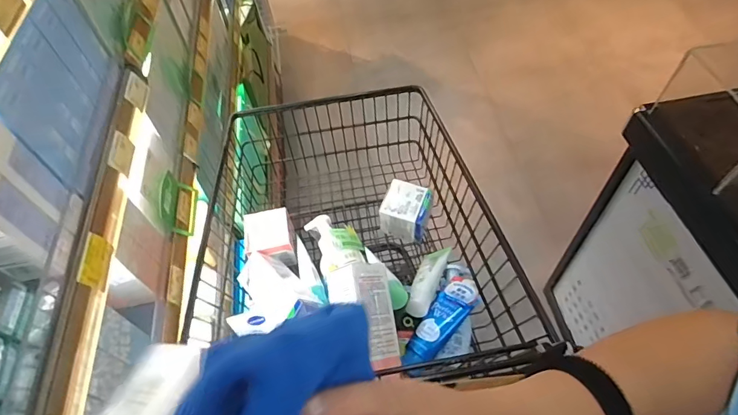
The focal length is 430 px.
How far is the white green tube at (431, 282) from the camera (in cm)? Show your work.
Endpoints: (444, 248), (416, 318)
Real span ~ 12.6 cm
Span in the image = sqrt((444 - 416)**2 + (318 - 248)**2) = 75 px
Distance from the camera = focal length * real span / span in the image = 430 * 12.6 / 75 = 72.2 cm
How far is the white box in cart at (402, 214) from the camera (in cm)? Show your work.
Endpoints: (413, 183), (396, 238)
Real span ~ 10.6 cm
Span in the image = sqrt((413 - 396)**2 + (238 - 183)**2) = 58 px
Distance from the camera = focal length * real span / span in the image = 430 * 10.6 / 58 = 78.6 cm
